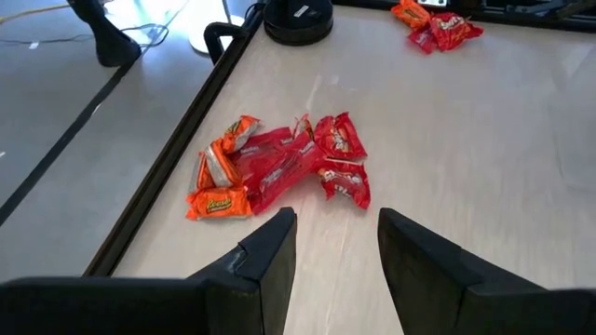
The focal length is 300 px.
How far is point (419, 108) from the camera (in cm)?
44.3
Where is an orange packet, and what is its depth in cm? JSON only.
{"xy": [220, 203], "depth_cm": 36.2}
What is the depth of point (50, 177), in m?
1.539
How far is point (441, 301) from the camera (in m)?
0.063
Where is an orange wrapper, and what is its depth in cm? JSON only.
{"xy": [237, 135], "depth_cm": 40.3}
